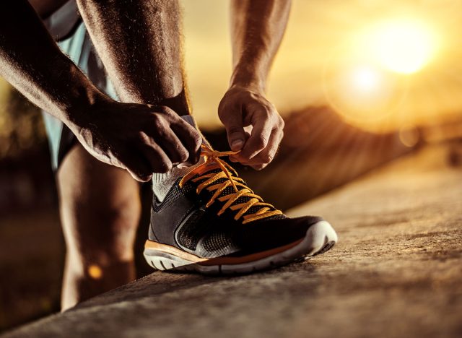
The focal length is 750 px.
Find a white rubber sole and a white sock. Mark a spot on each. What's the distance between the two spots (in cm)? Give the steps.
White rubber sole: at (279, 258), depth ≈ 105.2 cm
White sock: at (174, 173), depth ≈ 115.3 cm
Gap across the image ≈ 19.4 cm
Depth gap = 115.3 - 105.2 = 10.1 cm
Distance = √(gap across the image² + depth gap²) = √(19.4² + 10.1²) = 21.9 cm
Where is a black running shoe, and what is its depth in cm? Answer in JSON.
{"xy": [227, 226], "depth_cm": 108.4}
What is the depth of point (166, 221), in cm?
114.7
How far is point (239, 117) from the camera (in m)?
1.14
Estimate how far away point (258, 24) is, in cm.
136.6
